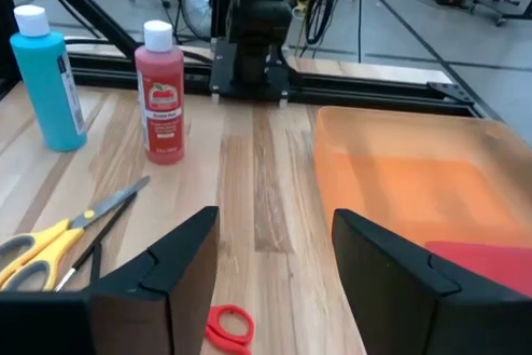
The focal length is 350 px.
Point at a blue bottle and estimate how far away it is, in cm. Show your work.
Location: (37, 43)
Endpoints: (25, 5), (73, 149)
Apparent size = sqrt((73 - 25)^2 + (149 - 5)^2) = 152 px
Actual size: about 16.4 cm
Distance from the camera = focal length * actual size / apparent size = 350 * 16.4 / 152 = 37.8 cm
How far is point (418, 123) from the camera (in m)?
0.474
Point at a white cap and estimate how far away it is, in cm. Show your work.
Location: (30, 14)
Endpoints: (28, 5), (35, 36)
Apparent size = sqrt((35 - 28)^2 + (36 - 5)^2) = 32 px
Actual size: about 3.2 cm
Distance from the camera = focal length * actual size / apparent size = 350 * 3.2 / 32 = 35.0 cm
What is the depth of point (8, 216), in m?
0.350
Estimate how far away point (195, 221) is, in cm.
9.2
